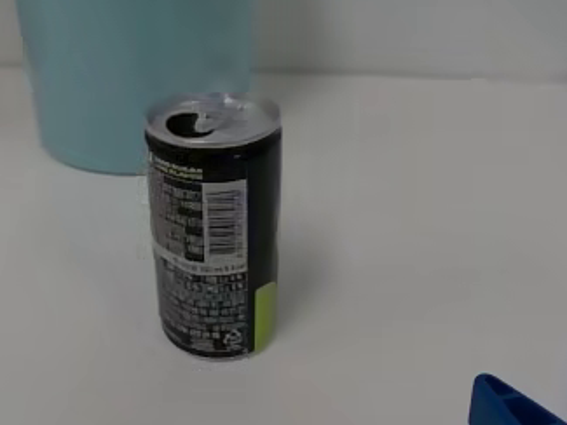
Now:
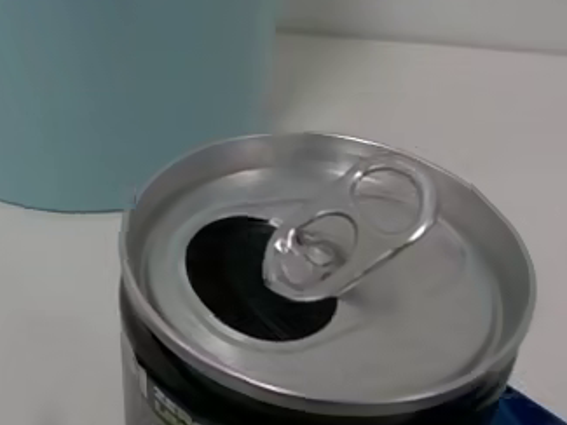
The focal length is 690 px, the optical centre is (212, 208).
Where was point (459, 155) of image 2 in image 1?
[374, 139]
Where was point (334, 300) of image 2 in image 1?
[212, 129]
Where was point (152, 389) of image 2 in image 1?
[153, 158]
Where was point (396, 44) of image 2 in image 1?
[349, 75]
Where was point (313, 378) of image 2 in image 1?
[198, 142]
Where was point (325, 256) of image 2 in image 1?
[213, 120]
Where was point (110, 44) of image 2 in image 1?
[147, 72]
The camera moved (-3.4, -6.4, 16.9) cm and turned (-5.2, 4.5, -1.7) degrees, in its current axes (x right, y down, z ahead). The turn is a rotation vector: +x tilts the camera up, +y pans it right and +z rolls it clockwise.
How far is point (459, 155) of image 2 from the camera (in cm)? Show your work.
Match in image 1: (374, 139)
Lens distortion: small
Without the rotation = (374, 139) rotated by (5.2, -4.5, 1.7) degrees = (322, 81)
Parallax in x = 322 - 459 = -137 px
Pixels from centre = 322 - 212 = 110 px
Depth = (focal length * move right - pixels from centre * move ahead) / parallax = (690 * (-3.4) - 110 * 16.9) / (-137) = (-2346 - 1859) / (-137) = -4205 / (-137) = 30.7 cm
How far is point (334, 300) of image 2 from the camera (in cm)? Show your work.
Match in image 1: (212, 129)
Lens distortion: small
Without the rotation = (212, 129) rotated by (5.2, -4.5, 1.7) degrees = (161, 64)
Parallax in y = 64 - 300 = -236 px
Pixels from centre = 64 - 208 = -144 px
Depth = (focal length * move down - pixels from centre * move ahead) / parallax = (690 * (-6.4) - (-144) * 16.9) / (-236) = (-4416 - (-2433.6)) / (-236) = -1982.4 / (-236) = 8.4 cm
